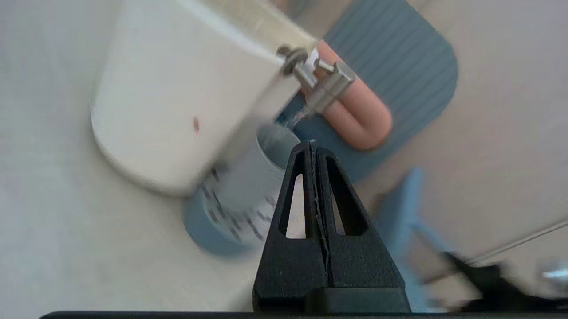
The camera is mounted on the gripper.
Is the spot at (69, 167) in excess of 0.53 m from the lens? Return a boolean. false
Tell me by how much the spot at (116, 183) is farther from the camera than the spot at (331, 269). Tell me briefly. Close to 0.301 m.
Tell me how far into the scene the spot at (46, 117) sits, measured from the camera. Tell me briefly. Looks like 0.377 m.
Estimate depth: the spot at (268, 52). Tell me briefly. About 0.278 m from the camera.
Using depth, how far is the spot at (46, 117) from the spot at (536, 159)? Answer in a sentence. I'd say 1.347 m.
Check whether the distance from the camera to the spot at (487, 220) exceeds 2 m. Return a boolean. false
